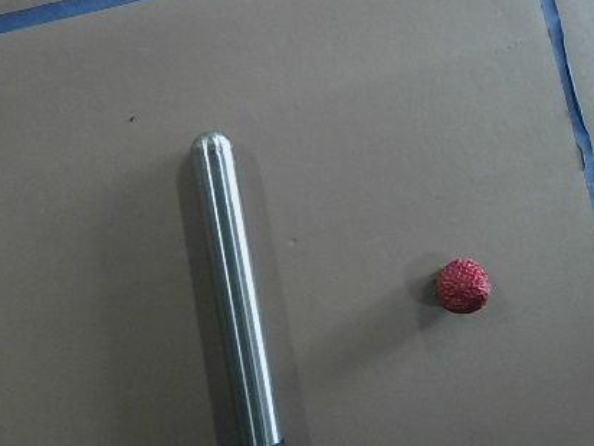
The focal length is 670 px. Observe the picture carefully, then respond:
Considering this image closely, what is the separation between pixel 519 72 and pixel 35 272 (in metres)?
0.309

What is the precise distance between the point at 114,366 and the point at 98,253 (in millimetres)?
63

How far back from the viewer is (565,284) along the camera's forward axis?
42.8 cm

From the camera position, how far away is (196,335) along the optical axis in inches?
14.97

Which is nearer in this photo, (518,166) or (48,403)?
(48,403)

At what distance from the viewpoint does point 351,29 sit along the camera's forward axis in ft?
1.285

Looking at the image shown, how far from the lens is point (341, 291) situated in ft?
1.304

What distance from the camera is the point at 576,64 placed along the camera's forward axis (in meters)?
0.424

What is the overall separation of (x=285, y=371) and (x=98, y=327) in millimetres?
110

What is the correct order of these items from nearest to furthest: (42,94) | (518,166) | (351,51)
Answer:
1. (42,94)
2. (351,51)
3. (518,166)

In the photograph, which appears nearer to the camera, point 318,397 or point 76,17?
point 76,17

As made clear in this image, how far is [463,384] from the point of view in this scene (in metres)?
0.416

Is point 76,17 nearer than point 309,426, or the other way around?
point 76,17

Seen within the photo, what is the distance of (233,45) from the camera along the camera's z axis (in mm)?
377

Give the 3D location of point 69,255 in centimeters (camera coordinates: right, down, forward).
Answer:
(-12.5, 1.8, 36.3)

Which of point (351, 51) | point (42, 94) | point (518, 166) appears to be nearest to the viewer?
point (42, 94)

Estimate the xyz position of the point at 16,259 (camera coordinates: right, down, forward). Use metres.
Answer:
(-0.152, 0.020, 0.357)

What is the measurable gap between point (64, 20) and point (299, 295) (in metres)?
0.203

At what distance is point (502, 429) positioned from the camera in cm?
42.3

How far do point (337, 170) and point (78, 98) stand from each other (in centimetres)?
15.2

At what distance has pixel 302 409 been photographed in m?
0.396

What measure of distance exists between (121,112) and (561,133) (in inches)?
10.58

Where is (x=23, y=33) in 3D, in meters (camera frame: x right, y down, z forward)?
(-0.148, -0.102, 0.353)
